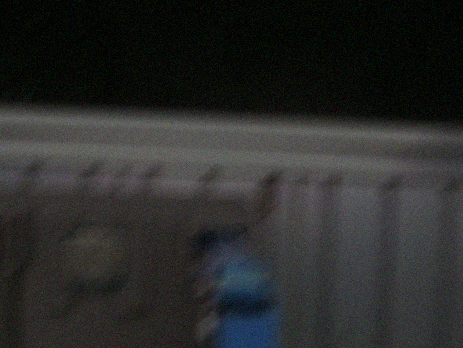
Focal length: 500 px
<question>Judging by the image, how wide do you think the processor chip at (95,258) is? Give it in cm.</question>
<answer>3.5</answer>
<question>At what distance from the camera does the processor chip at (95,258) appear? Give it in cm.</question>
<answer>31.6</answer>
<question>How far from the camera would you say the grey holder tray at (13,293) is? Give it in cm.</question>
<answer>32.1</answer>
